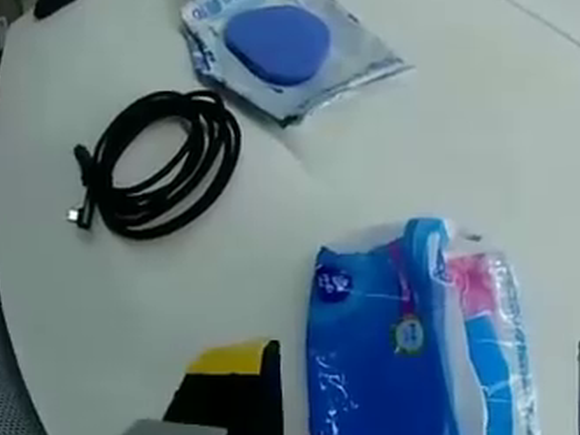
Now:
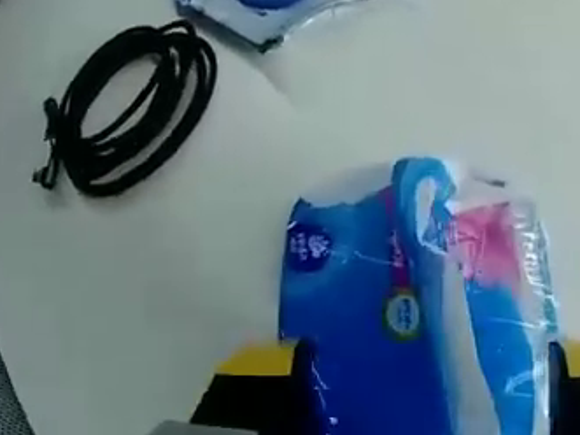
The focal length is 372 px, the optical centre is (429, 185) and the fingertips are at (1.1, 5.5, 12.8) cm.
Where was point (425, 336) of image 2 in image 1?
[429, 351]
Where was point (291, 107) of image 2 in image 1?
[310, 178]
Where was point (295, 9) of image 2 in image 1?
[307, 89]
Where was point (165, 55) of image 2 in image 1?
[195, 122]
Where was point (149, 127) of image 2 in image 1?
[183, 185]
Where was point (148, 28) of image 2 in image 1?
[175, 93]
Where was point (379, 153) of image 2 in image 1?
[385, 214]
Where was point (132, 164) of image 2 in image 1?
[168, 216]
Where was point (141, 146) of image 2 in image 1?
[175, 201]
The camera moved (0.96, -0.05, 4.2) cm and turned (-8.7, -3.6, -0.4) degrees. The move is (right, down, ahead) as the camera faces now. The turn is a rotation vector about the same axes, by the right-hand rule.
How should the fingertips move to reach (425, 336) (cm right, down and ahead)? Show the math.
Same point in image 1: (429, 351)
Lens distortion: too large to triangulate
Depth by eye ≈ 9.7 cm
Right of the camera ≈ -0.1 cm
Down from the camera ≈ 4.2 cm
From the fingertips = (right, down, depth) − fingertips = (-0.1, 4.2, 9.7) − (1.1, 5.5, 12.8) = (-1.2, -1.3, -3.1) cm
Between the fingers? maybe
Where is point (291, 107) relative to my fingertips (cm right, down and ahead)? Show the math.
Same point in image 1: (310, 178)
Lens distortion: small
Corrected for the turn = (310, 178) rotated by (8.7, 3.6, 0.4) degrees = (334, 121)
Disparity in x = 334 − 291 = 43 px
Pixels from centre = 334 − 429 = -95 px
Depth = (focal length × move right − pixels from centre × move ahead) / disparity = (372 × 0.96 − (-95) × 4.2) / 43 = (357.12 − (-399)) / 43 = 756.12 / 43 = 17.6 cm
Right of the camera ≈ -7.0 cm
Down from the camera ≈ -3.9 cm
From the fingertips = (right, down, depth) − fingertips = (-7.0, -3.9, 17.6) − (1.1, 5.5, 12.8) = (-8.1, -9.4, 4.8) cm
Between the fingers? no
